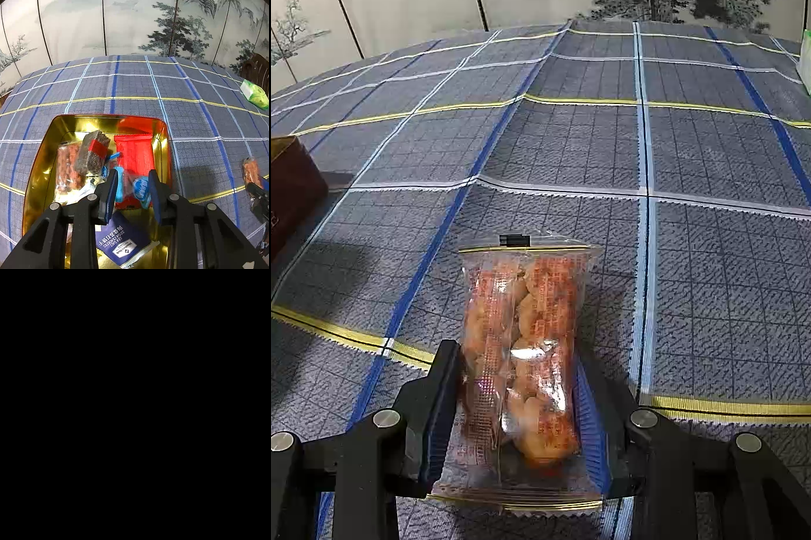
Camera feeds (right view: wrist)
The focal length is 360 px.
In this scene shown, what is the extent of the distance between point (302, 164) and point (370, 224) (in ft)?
0.269

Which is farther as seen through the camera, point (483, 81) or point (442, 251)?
point (483, 81)

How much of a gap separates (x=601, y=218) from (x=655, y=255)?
1.34 inches

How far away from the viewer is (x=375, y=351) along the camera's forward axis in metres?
0.144

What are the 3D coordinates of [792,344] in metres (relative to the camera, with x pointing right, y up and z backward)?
(0.102, -0.030, -0.117)

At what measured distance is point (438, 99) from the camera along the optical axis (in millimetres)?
306

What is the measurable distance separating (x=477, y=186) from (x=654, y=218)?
0.102m

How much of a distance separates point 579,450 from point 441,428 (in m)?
0.041

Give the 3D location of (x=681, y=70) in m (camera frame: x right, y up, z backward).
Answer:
(0.135, 0.183, -0.281)

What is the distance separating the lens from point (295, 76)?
1.144 m

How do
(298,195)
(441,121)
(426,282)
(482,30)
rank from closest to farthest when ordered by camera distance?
(426,282) < (298,195) < (441,121) < (482,30)

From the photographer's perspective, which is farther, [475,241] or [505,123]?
[505,123]

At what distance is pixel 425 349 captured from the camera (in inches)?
5.58

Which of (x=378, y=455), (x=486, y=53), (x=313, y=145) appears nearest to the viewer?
(x=378, y=455)

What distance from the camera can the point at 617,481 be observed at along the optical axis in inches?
2.51

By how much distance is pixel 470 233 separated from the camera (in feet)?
0.591

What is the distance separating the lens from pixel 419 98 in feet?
1.050

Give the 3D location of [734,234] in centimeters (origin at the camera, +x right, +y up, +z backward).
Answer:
(9.4, 1.6, -15.6)

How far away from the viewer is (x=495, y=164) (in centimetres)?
21.6

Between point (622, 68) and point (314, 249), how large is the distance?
0.300 m

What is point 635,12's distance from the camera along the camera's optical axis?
2.503 ft

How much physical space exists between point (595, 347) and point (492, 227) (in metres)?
0.084

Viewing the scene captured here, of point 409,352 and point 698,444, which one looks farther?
point 409,352
